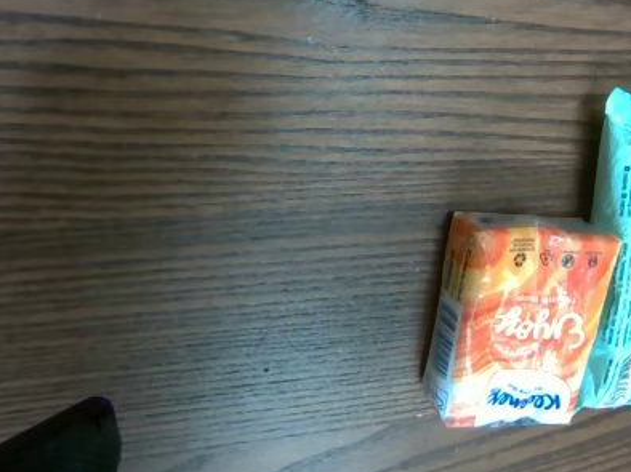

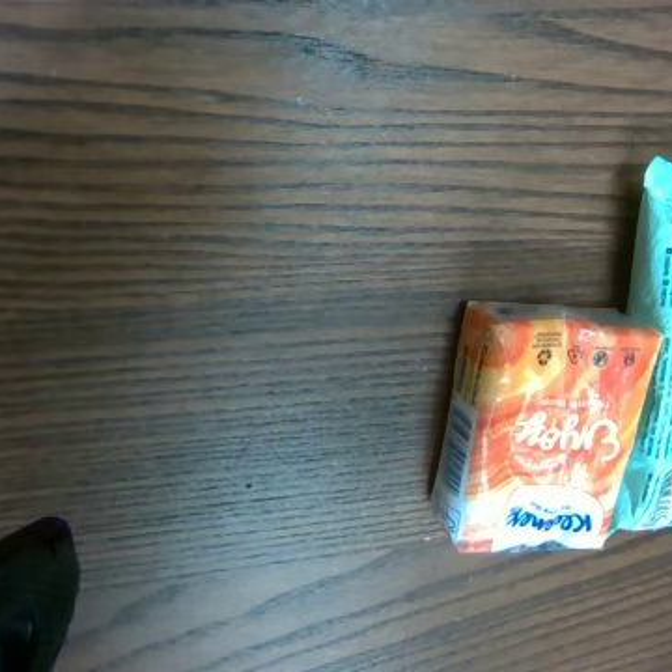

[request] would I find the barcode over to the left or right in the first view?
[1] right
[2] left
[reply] [1] right
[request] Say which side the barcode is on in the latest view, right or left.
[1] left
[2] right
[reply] [2] right
